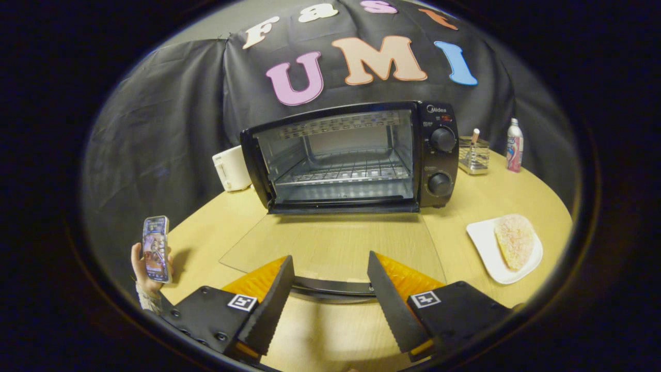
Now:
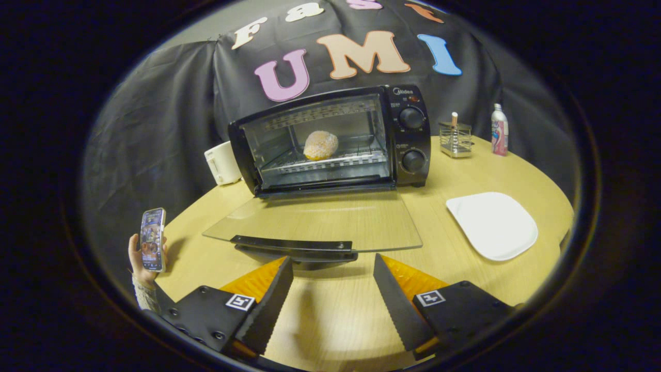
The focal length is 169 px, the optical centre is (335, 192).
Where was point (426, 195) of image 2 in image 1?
[446, 217]
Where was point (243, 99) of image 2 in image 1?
[254, 101]
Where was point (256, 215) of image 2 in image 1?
[269, 231]
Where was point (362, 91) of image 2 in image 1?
[392, 105]
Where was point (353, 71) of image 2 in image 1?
[369, 77]
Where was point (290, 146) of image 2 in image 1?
[304, 156]
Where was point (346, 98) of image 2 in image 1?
[373, 112]
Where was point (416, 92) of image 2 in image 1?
[449, 111]
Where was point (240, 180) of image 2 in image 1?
[249, 187]
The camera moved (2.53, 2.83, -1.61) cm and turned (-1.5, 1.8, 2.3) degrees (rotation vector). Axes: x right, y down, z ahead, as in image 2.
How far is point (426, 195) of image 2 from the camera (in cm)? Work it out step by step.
In image 1: (446, 217)
Lens distortion: too large to triangulate
Depth by eye: about 25.7 cm
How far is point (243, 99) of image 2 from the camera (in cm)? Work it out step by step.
In image 1: (254, 101)
Lens distortion: too large to triangulate
Depth by eye: about 67.1 cm
